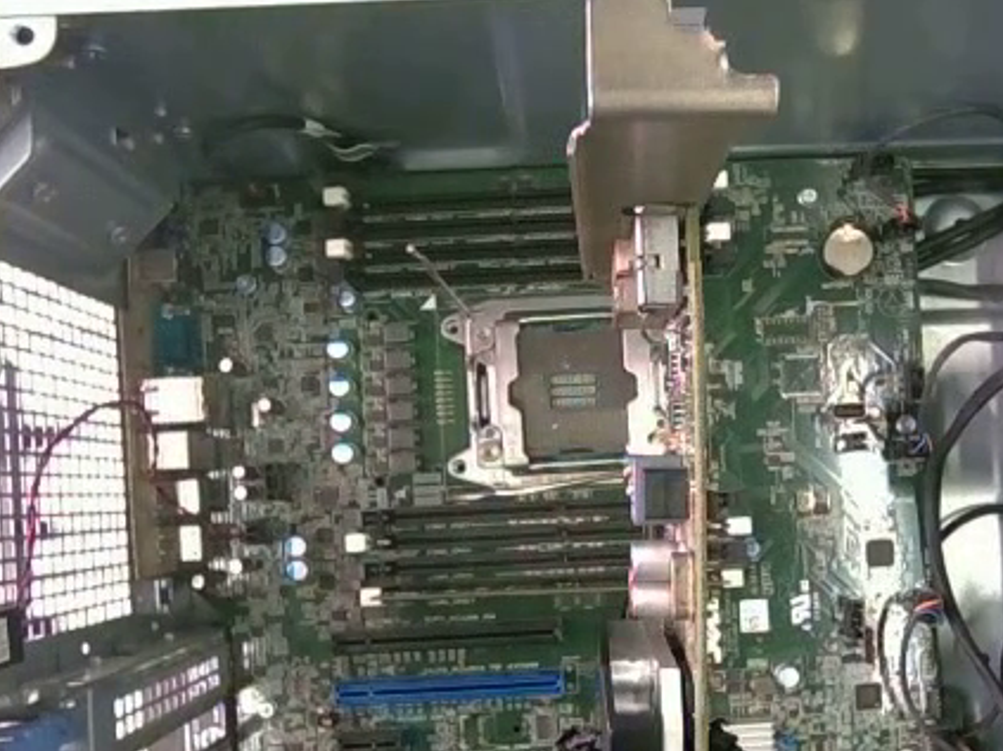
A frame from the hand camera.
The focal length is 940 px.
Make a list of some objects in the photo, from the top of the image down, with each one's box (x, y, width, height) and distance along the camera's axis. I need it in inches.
1. CPU socket: [441, 294, 223, 196]; 14.9 in
2. black memory slot: [332, 618, 230, 36]; 14.9 in
3. blue expansion slot: [334, 668, 230, 40]; 15.0 in

